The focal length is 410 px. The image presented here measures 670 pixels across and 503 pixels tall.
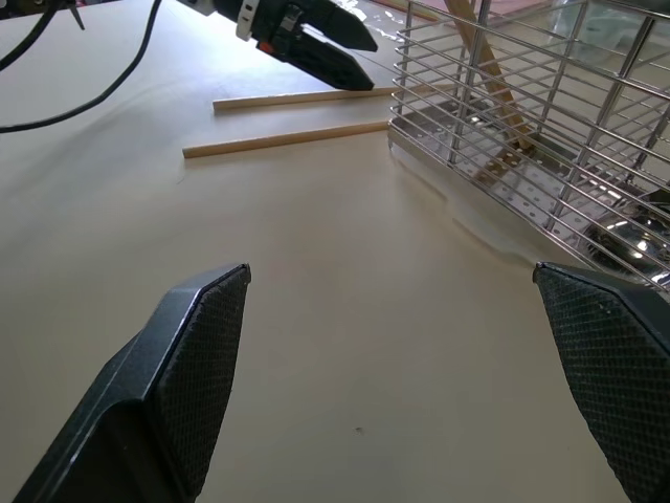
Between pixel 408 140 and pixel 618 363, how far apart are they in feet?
0.823

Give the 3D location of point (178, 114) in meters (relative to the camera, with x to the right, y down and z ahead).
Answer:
(-0.134, -0.121, 0.365)

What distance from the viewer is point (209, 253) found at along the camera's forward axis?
241 millimetres

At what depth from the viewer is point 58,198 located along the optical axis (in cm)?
27.8

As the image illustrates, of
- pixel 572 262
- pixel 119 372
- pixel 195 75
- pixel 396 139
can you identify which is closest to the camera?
pixel 119 372

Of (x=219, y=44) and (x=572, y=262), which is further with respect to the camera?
(x=219, y=44)

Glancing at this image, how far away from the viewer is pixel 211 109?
1.221ft

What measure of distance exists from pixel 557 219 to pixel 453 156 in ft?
0.277

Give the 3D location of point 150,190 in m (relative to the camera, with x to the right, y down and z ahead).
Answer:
(-0.125, -0.042, 0.286)

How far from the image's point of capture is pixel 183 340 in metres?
0.066

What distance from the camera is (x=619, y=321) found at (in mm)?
71

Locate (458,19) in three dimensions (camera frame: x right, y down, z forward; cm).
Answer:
(7.1, -12.8, 22.6)

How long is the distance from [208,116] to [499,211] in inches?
10.02

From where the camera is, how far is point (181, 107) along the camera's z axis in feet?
1.228

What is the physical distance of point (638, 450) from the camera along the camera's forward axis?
0.066m

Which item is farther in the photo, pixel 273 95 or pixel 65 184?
pixel 273 95

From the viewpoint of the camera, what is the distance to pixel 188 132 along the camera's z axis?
343 millimetres

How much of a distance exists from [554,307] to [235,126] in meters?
0.312

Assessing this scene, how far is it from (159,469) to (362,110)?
0.355 metres

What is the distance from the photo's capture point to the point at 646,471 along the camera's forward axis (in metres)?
0.065

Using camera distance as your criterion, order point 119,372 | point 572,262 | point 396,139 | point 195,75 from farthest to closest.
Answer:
point 195,75
point 396,139
point 572,262
point 119,372

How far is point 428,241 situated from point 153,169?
205 mm

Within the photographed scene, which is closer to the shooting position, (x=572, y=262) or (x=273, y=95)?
(x=572, y=262)
